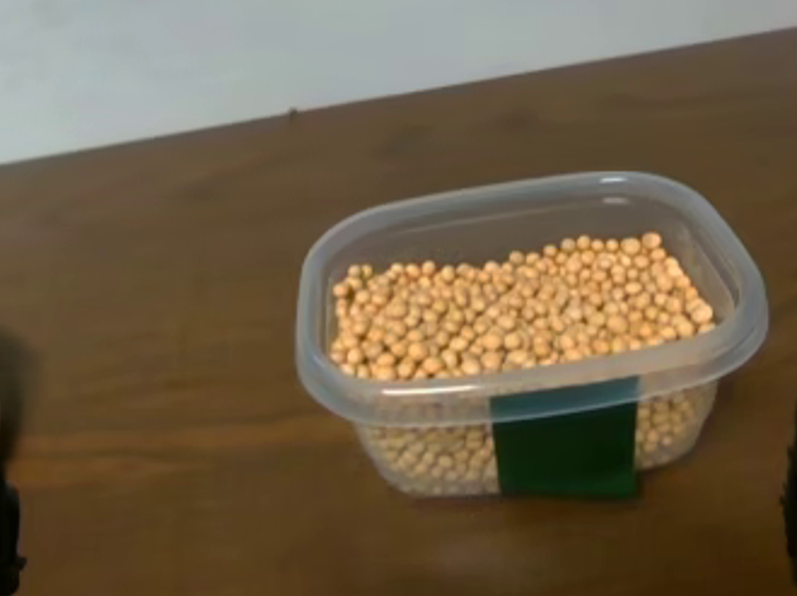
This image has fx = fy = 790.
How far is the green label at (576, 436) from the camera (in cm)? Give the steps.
Physical size ≈ 4.6 cm
Endpoints: (496, 436), (633, 436)
Size in the image = 633 − 496 = 137 px
Distance = focal length × physical size ÷ size in the image = 790 × 4.6 ÷ 137 = 26.5 cm
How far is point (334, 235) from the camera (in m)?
0.322
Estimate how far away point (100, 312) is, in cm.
43.6
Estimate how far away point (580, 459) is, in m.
0.265
